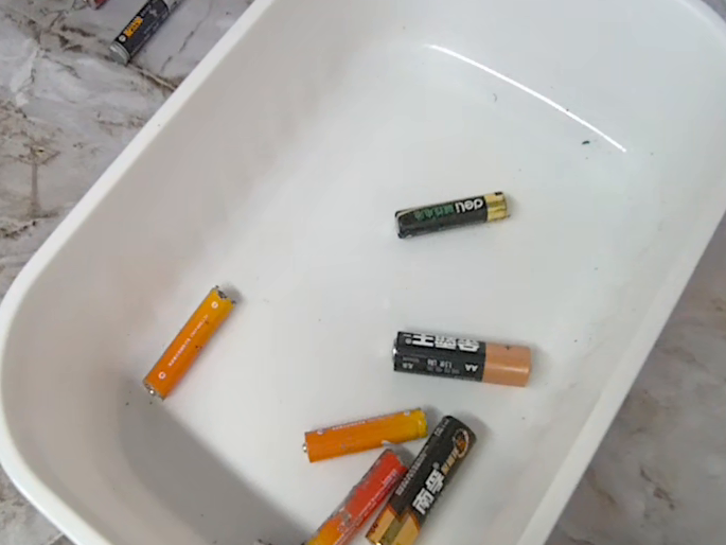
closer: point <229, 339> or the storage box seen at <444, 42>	point <229, 339>
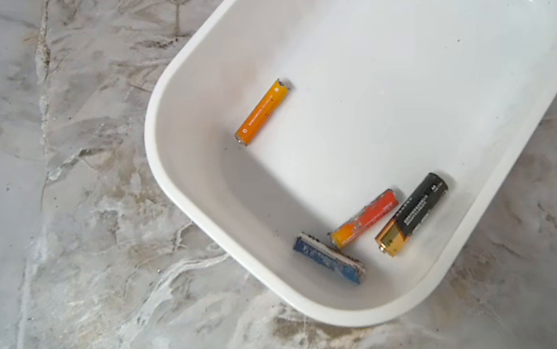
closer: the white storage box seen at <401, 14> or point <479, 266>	point <479, 266>
